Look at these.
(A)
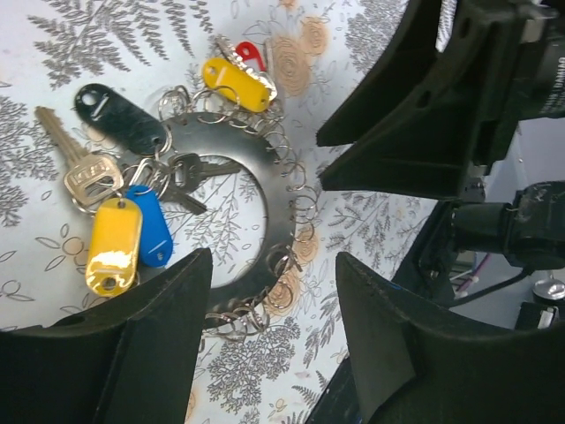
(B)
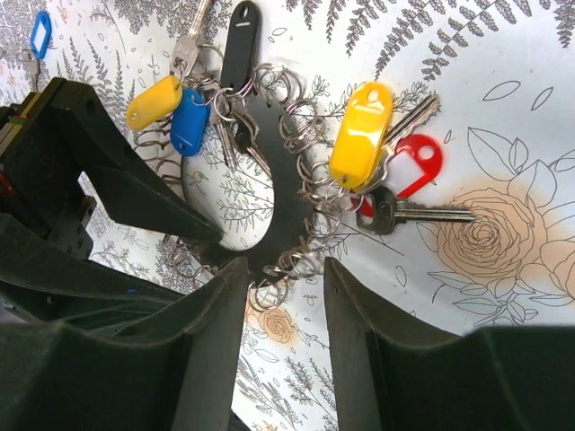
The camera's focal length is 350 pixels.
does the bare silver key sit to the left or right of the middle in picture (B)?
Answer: right
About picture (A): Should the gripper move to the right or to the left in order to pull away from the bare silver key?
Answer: right
